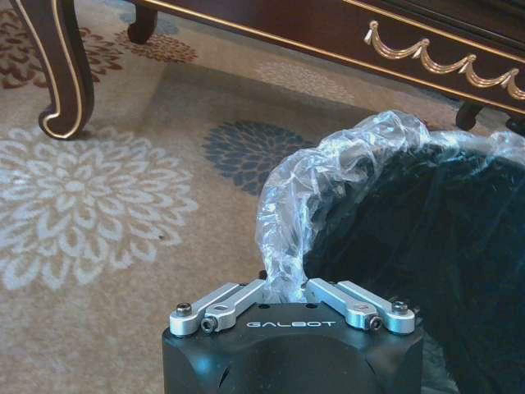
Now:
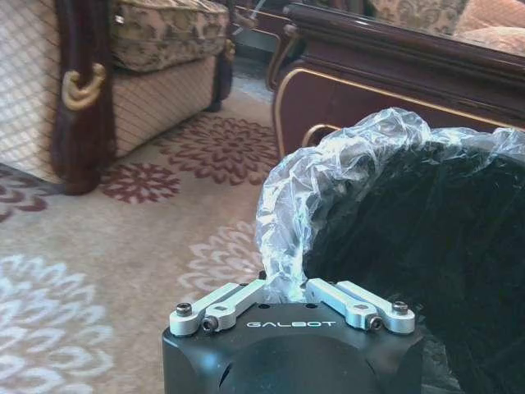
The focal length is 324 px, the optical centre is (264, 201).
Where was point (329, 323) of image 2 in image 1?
moved
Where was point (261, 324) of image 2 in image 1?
moved
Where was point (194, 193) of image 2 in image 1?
out of view
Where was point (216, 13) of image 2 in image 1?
out of view
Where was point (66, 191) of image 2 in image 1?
out of view
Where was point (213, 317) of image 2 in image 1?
moved
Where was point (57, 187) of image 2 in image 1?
out of view
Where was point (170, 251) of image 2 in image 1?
out of view
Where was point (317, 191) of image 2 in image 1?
moved
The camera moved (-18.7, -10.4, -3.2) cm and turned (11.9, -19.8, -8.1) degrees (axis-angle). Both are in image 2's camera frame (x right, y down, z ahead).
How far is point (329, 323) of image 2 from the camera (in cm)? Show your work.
Same point in image 1: it moved, so can't triangulate
Depth by eye ≈ 13.1 cm
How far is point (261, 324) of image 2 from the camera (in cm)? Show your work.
Same point in image 1: it moved, so can't triangulate
Depth by eye ≈ 13.3 cm
